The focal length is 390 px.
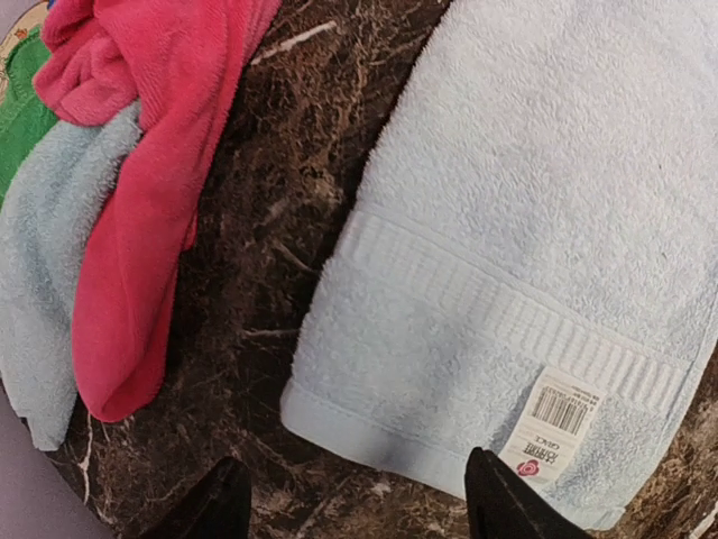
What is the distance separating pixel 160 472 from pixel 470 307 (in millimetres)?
194

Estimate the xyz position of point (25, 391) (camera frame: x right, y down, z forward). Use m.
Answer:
(-0.208, 0.077, 0.177)

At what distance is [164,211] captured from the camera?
0.495 feet

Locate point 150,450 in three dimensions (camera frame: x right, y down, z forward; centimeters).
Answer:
(-11.6, 10.6, 18.8)

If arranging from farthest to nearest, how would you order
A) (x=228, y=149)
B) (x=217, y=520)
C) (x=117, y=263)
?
(x=228, y=149) > (x=117, y=263) > (x=217, y=520)

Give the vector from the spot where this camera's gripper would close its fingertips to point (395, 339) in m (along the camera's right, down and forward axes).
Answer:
(0.013, -0.030, 0.038)

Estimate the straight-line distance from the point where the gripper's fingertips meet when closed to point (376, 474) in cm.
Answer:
6.9

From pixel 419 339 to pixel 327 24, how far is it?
0.15m

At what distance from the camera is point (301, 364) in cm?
12.9

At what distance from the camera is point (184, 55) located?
11.5cm

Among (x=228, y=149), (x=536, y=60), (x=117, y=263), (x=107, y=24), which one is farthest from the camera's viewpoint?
(x=228, y=149)

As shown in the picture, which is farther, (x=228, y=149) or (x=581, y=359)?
(x=228, y=149)

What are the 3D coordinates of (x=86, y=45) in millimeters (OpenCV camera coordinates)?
(-117, -100, 123)

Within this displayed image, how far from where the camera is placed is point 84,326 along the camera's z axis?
165 millimetres

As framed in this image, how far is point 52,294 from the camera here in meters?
0.16

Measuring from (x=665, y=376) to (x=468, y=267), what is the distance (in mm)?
98

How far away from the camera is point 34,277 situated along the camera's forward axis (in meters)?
0.16

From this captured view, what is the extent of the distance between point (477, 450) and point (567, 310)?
6.9 cm

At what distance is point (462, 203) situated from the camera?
0.440ft

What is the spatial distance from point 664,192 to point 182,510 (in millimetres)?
190

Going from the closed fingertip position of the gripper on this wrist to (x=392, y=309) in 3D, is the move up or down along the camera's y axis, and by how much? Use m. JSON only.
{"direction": "up", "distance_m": 0.041}

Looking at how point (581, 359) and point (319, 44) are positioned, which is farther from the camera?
point (319, 44)

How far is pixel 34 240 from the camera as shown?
0.15 m

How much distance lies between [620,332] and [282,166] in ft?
0.53

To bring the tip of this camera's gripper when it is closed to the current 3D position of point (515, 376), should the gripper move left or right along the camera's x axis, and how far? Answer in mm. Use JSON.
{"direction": "right", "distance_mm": 59}

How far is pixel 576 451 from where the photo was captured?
121 mm

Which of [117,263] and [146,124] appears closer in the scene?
[146,124]
